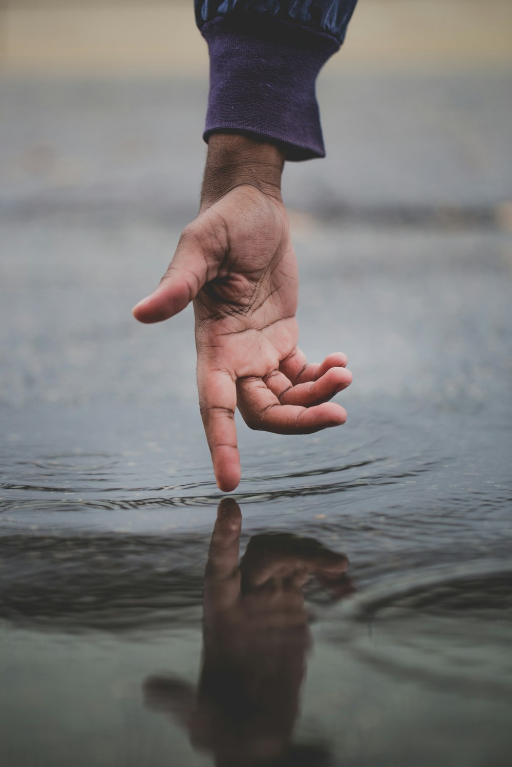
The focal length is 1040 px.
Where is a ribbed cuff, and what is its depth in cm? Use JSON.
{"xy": [267, 81], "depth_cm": 67.3}
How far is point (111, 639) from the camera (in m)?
0.458
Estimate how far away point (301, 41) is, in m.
0.677
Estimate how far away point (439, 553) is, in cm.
53.0
